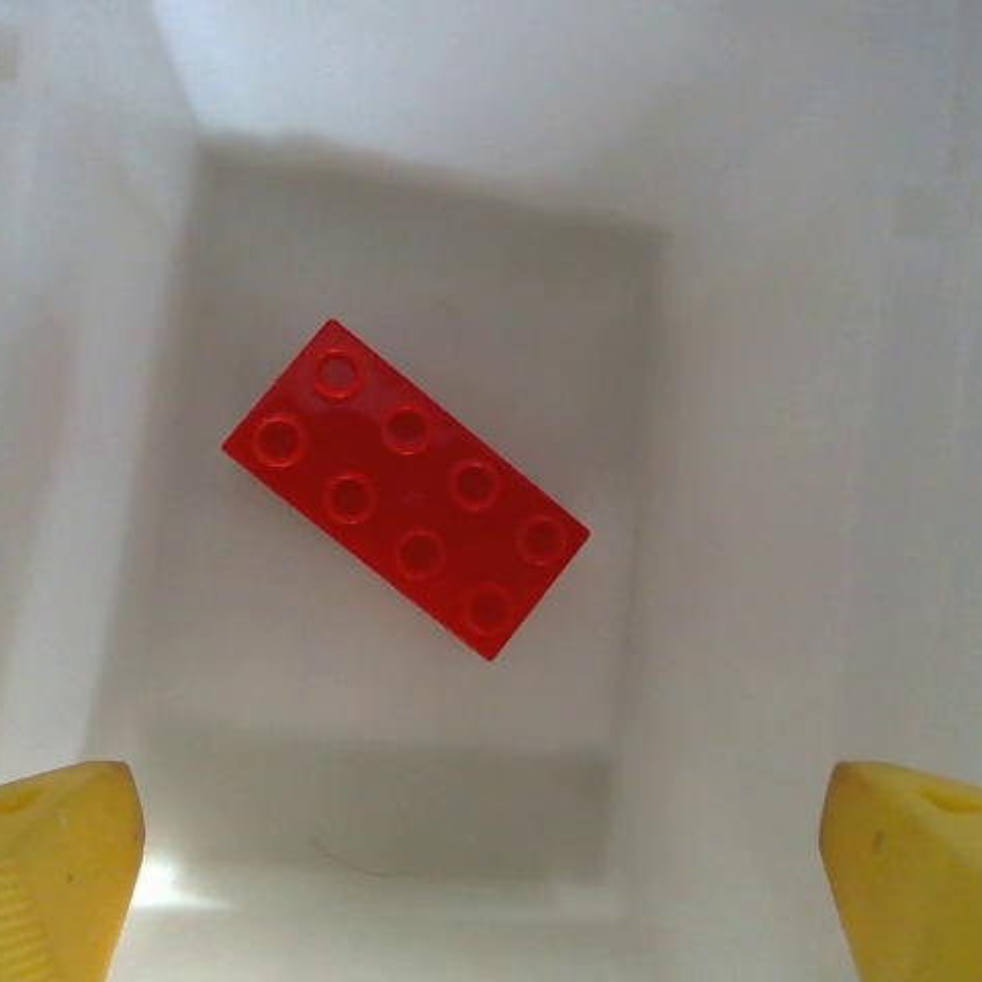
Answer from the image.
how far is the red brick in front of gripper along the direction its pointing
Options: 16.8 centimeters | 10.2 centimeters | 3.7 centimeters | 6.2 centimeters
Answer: 6.2 centimeters
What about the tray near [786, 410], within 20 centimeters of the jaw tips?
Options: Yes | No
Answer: Yes
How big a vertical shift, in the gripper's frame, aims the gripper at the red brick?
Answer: Up: 0.6 centimeters.
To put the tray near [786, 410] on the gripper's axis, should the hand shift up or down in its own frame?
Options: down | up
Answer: up
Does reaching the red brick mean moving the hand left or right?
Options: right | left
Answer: left
